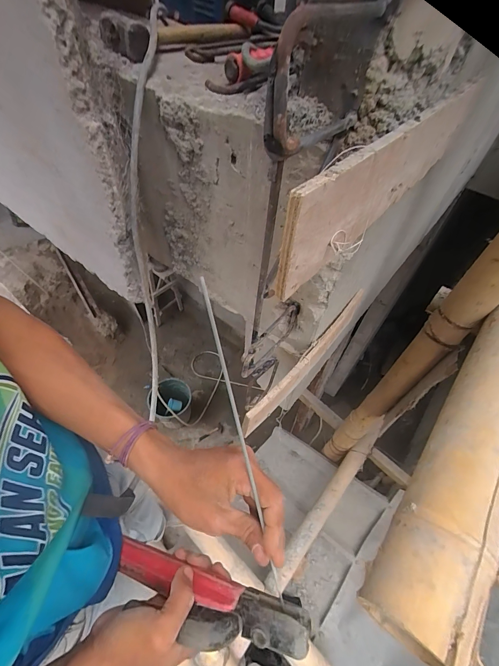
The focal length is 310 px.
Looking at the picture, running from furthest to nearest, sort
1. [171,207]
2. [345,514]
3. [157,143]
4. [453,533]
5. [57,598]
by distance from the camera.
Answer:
[345,514]
[171,207]
[157,143]
[453,533]
[57,598]

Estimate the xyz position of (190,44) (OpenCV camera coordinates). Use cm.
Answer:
(-10.5, -51.3, 55.0)

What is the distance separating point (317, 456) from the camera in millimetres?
1571

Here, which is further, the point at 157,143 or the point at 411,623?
the point at 157,143

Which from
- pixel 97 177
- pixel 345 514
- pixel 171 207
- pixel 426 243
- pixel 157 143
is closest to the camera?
pixel 97 177

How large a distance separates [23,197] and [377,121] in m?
0.820

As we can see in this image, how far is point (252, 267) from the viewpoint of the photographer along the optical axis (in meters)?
0.563

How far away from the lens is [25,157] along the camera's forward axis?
596mm

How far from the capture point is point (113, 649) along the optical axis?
0.247 meters

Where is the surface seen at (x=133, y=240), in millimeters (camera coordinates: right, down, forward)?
(-213, -170, 567)

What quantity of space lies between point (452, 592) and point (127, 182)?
0.677 metres

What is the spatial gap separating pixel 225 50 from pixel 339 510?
61.53 inches

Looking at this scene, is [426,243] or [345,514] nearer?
[345,514]

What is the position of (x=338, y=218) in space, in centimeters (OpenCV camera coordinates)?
(8.3, -10.6, 28.8)

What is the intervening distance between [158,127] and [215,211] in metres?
0.148

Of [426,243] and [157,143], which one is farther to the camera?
[426,243]

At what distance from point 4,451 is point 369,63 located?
477 millimetres

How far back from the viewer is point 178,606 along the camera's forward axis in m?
0.265

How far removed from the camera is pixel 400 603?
12.39 inches

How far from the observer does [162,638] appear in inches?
9.76

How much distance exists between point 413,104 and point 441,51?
50 millimetres

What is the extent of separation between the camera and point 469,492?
0.375 meters

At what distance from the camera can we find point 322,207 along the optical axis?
24.7cm
